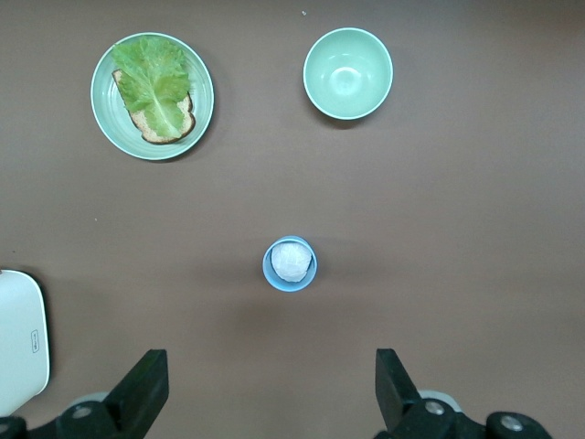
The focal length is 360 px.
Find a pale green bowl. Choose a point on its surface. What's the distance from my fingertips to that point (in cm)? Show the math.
Where the fingertips would meet: at (273, 357), depth ≈ 16.4 cm
Pale green bowl: at (348, 72), depth ≈ 56.9 cm
Ahead = object depth - fingertip depth = 56.9 - 16.4 = 40.5 cm
Right of the fingertips ≈ 9.6 cm
Down from the fingertips ≈ -30.5 cm
Total distance = √(ahead² + right² + down²) = √(40.5² + 9.6² + (-30.5)²) = 51.6 cm
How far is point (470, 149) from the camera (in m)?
0.592
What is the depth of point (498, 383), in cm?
64.0
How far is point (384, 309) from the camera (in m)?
0.626
